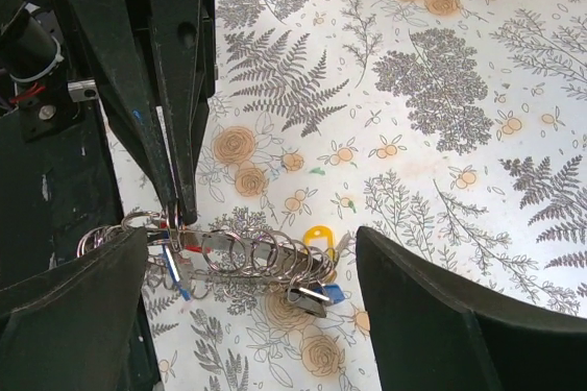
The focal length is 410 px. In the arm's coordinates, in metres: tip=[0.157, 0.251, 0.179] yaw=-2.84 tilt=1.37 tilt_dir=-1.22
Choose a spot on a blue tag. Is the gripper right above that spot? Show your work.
Blue tag: pixel (331, 290)
Where the gripper would land: (303, 318)
Error right in the picture: about 0.021 m
Error up in the picture: about 0.017 m
Picture right, in the arm's axes = (cos(yaw), sin(yaw)) = (cos(-2.84), sin(-2.84)) = (-0.955, -0.297)
Picture up, in the arm's axes = (-sin(yaw), cos(yaw)) = (0.297, -0.955)
Move = error right * picture right + error up * picture up = 0.021 * (-0.955, -0.297) + 0.017 * (0.297, -0.955) = (-0.015, -0.022) m
New position = tip + move = (0.157, 0.251) + (-0.015, -0.022) = (0.142, 0.229) m
Distance to move = sqrt((-0.015)^2 + (-0.022)^2) = 0.027 m
Lined up (within 0.02 m)? 0.027 >= 0.02, so no
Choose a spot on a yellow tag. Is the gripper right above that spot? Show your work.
Yellow tag: pixel (319, 231)
Where the gripper would land: (303, 318)
Error right in the picture: about 0.015 m
Error up in the picture: about 0.063 m
Picture right, in the arm's axes = (cos(yaw), sin(yaw)) = (cos(-2.84), sin(-2.84)) = (-0.955, -0.297)
Picture up, in the arm's axes = (-sin(yaw), cos(yaw)) = (0.297, -0.955)
Move = error right * picture right + error up * picture up = 0.015 * (-0.955, -0.297) + 0.063 * (0.297, -0.955) = (0.004, -0.065) m
New position = tip + move = (0.157, 0.251) + (0.004, -0.065) = (0.161, 0.186) m
Distance to move = sqrt(0.004^2 + (-0.065)^2) = 0.065 m
Lined up (within 0.02 m)? 0.065 >= 0.02, so no
